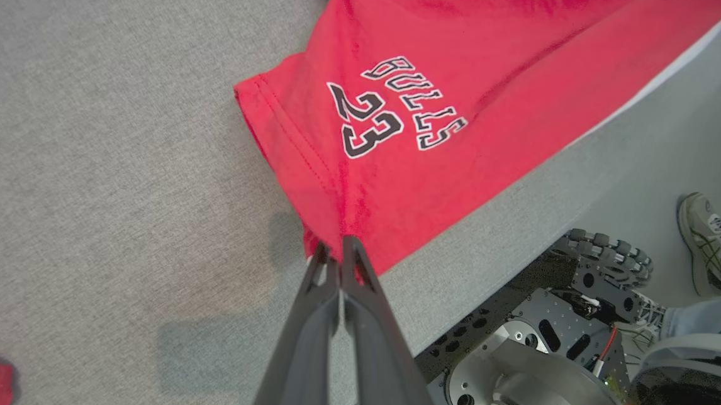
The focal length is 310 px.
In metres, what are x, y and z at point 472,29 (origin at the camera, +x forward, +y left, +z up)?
(0.211, -0.074, 0.115)

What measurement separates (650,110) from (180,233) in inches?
17.45

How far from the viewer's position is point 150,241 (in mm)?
168

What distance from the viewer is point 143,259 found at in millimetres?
167

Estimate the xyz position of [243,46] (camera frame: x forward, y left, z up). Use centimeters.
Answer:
(19.3, 7.3, 9.7)

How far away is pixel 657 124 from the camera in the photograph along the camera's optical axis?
32.2 cm

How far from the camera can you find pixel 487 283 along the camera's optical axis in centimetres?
24.7

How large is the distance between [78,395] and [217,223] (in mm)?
123

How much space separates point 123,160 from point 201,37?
0.286 feet

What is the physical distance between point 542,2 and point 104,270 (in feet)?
1.09

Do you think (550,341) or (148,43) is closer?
(148,43)

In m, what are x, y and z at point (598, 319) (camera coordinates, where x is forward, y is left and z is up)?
(0.528, -0.417, -0.204)

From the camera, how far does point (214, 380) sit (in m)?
0.18

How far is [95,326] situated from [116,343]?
1.4 centimetres

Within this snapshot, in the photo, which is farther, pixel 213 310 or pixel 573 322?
pixel 573 322

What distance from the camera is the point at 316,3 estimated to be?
20.9 centimetres

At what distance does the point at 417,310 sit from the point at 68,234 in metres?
0.22

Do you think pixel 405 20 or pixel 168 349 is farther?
pixel 405 20

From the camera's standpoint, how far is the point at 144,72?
175 mm

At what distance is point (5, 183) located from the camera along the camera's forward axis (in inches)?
5.92

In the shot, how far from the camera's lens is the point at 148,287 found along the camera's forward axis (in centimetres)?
16.6
